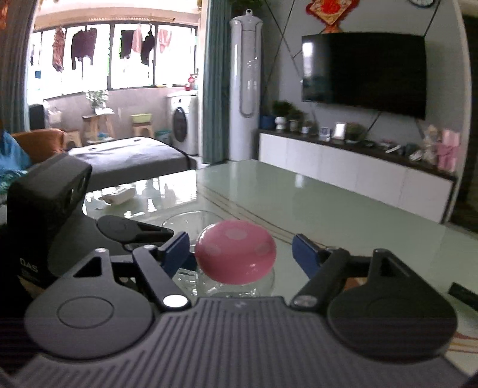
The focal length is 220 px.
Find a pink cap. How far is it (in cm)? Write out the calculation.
Position in the image: (234, 251)
Edges: (195, 246), (275, 257)
Size in pixels = √((275 − 195)² + (257 − 246)²) = 81 px
Actual size ≈ 5.0 cm
Depth = focal length × actual size ÷ size in pixels = 220 × 5.0 ÷ 81 = 13.6 cm
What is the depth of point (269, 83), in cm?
247.6
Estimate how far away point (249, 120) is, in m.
2.409
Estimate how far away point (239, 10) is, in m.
2.214
